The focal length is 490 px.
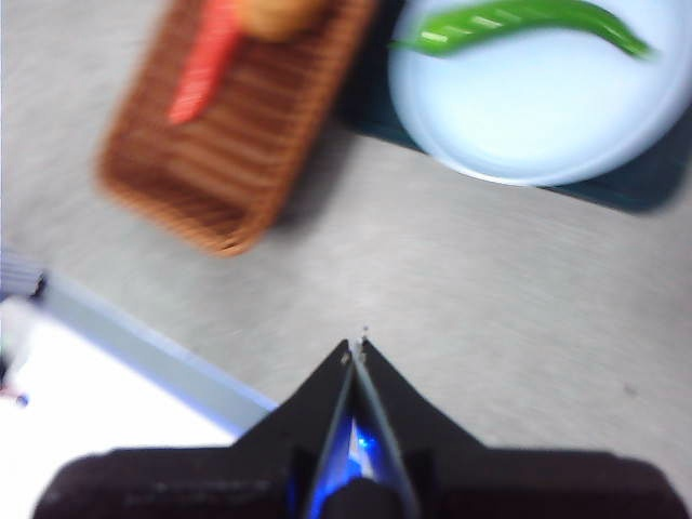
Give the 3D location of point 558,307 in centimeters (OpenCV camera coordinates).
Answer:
(13.9, 3.4, 33.5)

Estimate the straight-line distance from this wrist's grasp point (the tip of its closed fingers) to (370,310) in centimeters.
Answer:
26.1

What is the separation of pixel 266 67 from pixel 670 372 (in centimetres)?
39.3

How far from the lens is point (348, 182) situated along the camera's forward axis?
0.410 meters

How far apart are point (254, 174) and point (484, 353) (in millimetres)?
245

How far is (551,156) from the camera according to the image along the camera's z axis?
0.345 metres

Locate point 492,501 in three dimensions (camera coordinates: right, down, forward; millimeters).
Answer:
(15, 26, 53)

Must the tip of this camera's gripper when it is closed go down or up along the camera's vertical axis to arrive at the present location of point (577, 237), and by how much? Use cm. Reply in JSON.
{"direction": "up", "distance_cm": 4.4}

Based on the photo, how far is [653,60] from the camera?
1.071 ft

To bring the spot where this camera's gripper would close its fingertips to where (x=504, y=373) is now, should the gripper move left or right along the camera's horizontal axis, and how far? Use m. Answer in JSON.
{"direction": "right", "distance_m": 0.103}

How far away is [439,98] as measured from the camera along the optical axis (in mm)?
383

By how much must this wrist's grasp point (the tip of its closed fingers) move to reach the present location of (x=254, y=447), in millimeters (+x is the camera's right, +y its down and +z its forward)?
(-16, -1, -49)

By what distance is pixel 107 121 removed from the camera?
1.736 feet

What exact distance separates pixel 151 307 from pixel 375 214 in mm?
235

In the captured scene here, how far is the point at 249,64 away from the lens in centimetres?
44.8

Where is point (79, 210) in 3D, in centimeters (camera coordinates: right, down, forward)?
(-29.4, -5.1, 52.3)

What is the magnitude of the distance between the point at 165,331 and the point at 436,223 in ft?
0.878

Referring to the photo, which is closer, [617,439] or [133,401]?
[617,439]

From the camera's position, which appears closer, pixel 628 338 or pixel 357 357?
pixel 357 357

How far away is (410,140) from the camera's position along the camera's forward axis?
39.3 centimetres

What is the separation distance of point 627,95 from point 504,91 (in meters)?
0.082

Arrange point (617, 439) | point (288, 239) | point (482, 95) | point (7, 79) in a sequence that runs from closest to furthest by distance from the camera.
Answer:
point (617, 439), point (482, 95), point (288, 239), point (7, 79)

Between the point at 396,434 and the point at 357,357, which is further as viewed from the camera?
the point at 357,357

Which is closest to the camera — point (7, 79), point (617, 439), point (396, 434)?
point (396, 434)

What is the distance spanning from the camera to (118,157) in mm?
446

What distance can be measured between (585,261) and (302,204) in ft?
0.743

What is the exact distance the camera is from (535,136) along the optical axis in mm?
353
